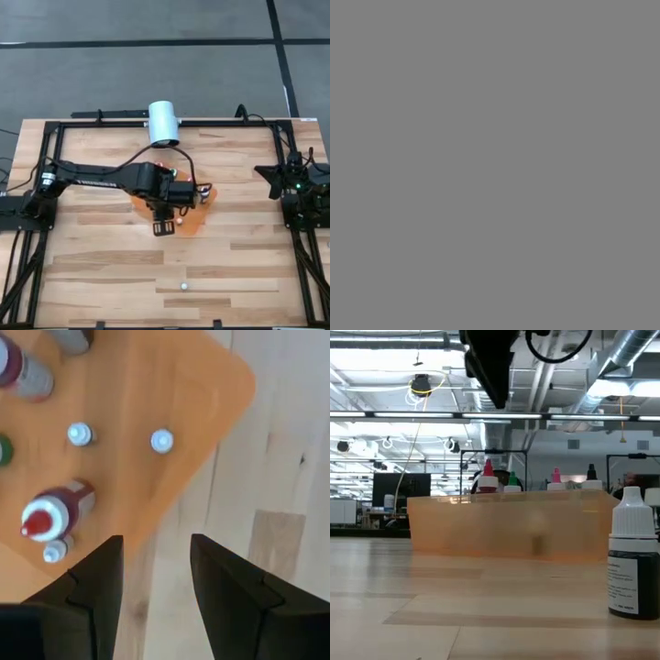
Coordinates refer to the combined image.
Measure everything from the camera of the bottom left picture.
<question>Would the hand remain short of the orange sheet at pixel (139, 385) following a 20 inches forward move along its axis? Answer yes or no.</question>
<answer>No.</answer>
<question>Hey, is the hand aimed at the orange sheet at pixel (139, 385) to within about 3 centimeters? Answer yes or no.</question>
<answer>No.</answer>
